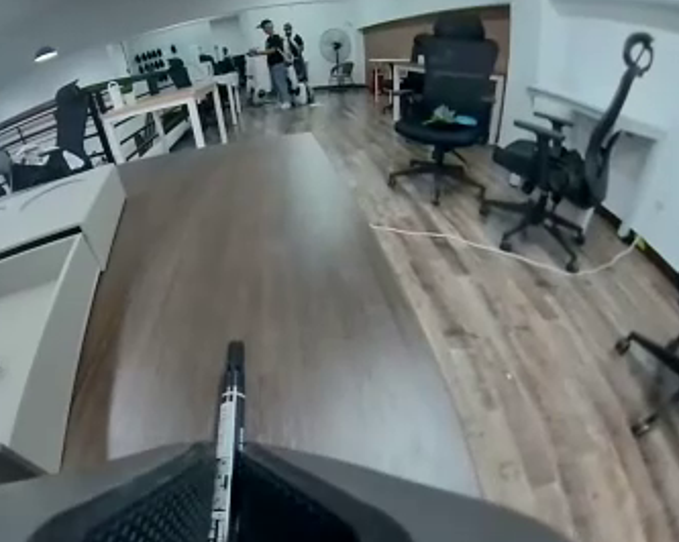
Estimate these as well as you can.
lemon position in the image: Lemon not found.
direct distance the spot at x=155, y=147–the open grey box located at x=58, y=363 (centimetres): 368.9
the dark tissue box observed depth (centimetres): Not in view.
